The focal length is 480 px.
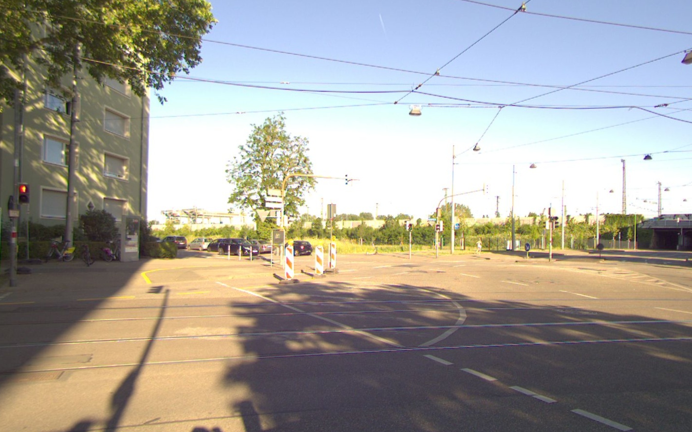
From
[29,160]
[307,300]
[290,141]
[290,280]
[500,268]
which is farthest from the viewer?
[290,141]

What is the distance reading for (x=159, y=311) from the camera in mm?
9133

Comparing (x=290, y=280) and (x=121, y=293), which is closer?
(x=121, y=293)

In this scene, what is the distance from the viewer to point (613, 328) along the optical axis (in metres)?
8.10

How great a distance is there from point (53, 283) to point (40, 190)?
1506 cm

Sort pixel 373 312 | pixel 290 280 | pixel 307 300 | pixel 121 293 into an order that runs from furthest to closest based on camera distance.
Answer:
pixel 290 280
pixel 121 293
pixel 307 300
pixel 373 312

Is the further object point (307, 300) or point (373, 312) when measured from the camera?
point (307, 300)

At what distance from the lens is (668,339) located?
7242mm

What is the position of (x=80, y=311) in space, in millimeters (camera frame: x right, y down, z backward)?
(-5036, 1733, -8933)

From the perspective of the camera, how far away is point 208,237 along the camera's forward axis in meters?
57.0

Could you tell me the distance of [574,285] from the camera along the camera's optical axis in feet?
49.0

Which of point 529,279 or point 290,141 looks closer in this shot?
point 529,279

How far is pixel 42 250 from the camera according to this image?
70.9ft

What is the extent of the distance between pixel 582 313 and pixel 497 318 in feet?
6.81

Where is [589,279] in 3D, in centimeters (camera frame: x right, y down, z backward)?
(860, 215, -1716)

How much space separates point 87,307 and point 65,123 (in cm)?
2293

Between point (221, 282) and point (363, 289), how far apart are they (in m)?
4.78

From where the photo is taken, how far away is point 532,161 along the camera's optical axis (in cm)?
4394

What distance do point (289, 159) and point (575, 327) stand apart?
48.8 metres

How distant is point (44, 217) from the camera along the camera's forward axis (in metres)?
26.2

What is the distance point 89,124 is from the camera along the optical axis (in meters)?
30.2

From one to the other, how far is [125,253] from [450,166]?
33.2 meters

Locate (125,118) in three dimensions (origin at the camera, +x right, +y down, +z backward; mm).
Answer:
(-15973, -6756, -34489)
